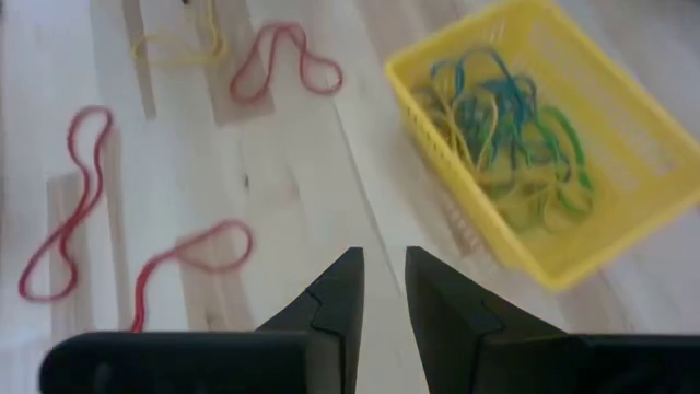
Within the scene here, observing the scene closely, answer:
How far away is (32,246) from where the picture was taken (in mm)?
246

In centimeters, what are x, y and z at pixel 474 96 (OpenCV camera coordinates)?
(8.4, -7.1, 24.5)

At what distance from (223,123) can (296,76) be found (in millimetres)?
67

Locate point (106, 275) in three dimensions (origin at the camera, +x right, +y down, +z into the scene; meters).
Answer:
(-0.165, 0.050, 0.237)

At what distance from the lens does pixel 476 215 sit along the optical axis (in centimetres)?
21.1

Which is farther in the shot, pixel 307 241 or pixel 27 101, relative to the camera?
pixel 27 101

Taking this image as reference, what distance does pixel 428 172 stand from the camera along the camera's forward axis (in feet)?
0.813

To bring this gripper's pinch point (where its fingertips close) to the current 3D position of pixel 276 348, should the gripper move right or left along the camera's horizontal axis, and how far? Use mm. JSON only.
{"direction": "left", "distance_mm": 18}

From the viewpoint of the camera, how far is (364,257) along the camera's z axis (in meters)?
0.232

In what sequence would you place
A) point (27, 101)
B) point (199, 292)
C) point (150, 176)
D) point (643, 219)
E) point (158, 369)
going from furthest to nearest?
point (27, 101), point (150, 176), point (199, 292), point (643, 219), point (158, 369)

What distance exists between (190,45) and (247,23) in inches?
1.99

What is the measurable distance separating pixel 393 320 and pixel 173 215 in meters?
0.166

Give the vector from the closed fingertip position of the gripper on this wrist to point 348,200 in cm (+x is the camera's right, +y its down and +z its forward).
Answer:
(-1.3, -1.8, 13.5)

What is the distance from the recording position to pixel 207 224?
244 mm

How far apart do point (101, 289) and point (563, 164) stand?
1.047 ft

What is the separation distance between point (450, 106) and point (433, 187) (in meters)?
0.056

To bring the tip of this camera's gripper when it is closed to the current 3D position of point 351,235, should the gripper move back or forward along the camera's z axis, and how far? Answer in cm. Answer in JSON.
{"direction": "forward", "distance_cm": 12.7}

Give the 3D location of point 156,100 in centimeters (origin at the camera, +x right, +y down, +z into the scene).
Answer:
(-15.4, -7.9, 27.9)

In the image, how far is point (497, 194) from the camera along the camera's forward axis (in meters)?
0.236

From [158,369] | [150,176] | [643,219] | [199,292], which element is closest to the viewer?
[158,369]

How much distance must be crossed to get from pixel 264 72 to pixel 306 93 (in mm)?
41

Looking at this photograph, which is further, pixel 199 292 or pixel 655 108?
pixel 199 292

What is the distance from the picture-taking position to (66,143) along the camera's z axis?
270mm

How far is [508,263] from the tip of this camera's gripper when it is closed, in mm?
133

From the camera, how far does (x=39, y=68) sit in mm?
294

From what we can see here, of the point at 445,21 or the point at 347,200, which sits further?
the point at 445,21

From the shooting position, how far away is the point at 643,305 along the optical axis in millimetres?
213
